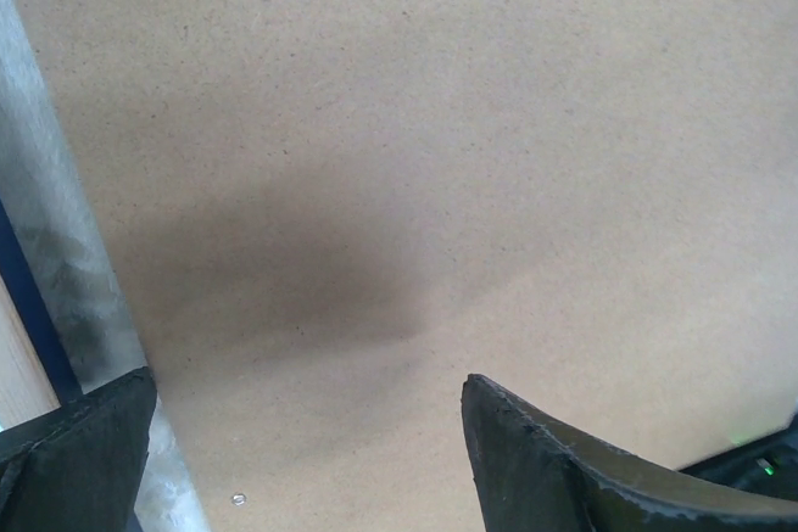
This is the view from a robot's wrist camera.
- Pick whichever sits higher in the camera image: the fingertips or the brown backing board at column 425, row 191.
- the brown backing board at column 425, row 191
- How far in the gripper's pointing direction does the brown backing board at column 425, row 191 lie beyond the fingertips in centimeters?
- 3.7 cm
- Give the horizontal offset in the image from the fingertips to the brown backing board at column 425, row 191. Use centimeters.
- right: 3.2 cm
